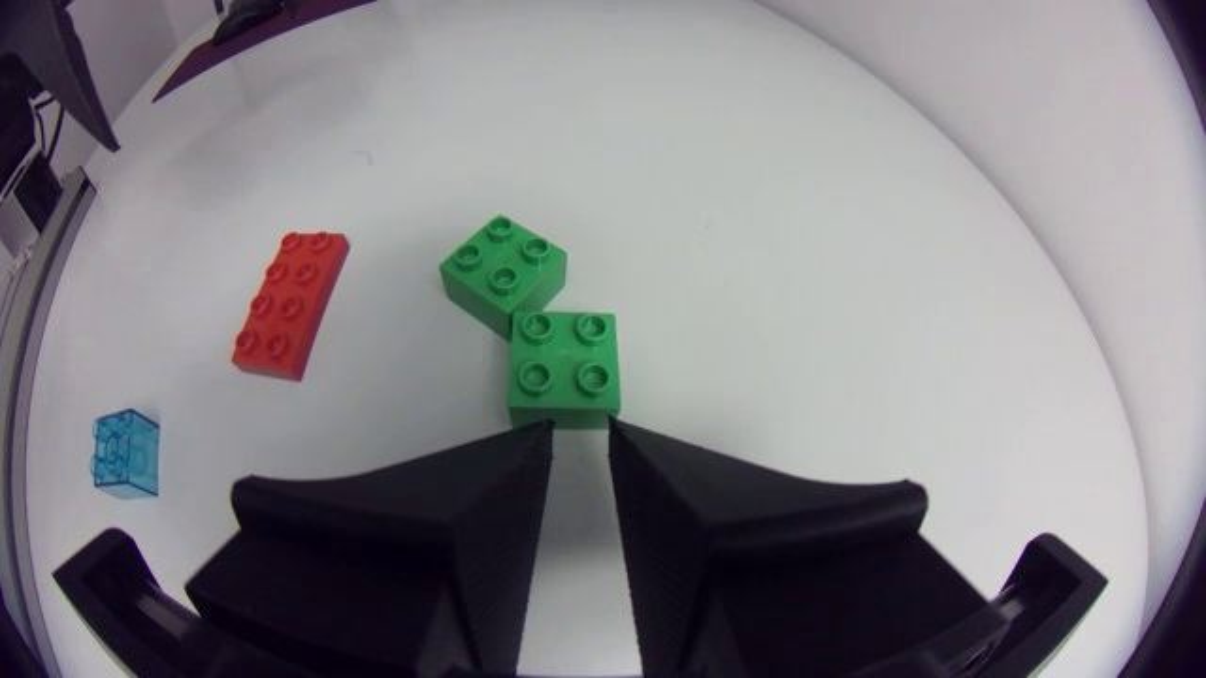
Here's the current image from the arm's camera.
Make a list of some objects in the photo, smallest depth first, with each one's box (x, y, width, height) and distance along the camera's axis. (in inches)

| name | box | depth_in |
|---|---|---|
| green toy brick | [509, 313, 111, 116] | 4.8 |
| red toy brick | [232, 232, 117, 148] | 4.8 |
| green toy brick | [441, 215, 126, 124] | 5.3 |

